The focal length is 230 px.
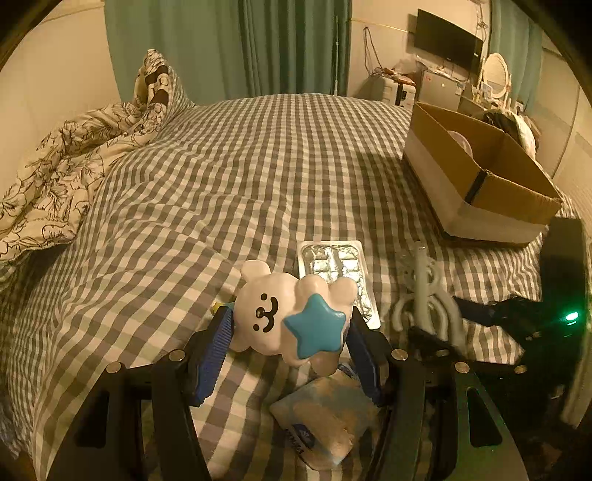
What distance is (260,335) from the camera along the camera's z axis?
9.7cm

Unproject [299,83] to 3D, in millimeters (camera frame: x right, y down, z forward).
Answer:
(104, -1534, 1635)

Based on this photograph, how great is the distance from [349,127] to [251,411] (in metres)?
0.430

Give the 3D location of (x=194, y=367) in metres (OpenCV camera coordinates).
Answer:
(-0.032, 0.039, 0.067)

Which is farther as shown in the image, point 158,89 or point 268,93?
point 268,93

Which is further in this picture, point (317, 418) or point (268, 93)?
point (268, 93)

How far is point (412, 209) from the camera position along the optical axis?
254mm

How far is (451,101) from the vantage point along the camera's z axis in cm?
115.2

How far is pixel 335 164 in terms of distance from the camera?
300 mm

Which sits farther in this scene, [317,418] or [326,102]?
[326,102]

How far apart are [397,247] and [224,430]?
0.740ft

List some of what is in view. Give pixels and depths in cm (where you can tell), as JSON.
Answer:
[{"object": "open cardboard box", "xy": [481, 207], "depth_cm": 16.0}, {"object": "white bear toy", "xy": [266, 307], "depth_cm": 10.0}, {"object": "rumpled patterned quilt", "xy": [67, 159]}]

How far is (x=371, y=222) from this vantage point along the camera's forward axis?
9.63 inches

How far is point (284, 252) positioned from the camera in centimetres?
22.0

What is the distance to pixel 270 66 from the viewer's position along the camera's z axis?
1.506 m

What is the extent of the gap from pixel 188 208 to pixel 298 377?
8.55 inches

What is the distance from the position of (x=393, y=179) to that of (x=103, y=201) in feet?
1.360

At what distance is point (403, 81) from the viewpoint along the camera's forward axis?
1149 mm
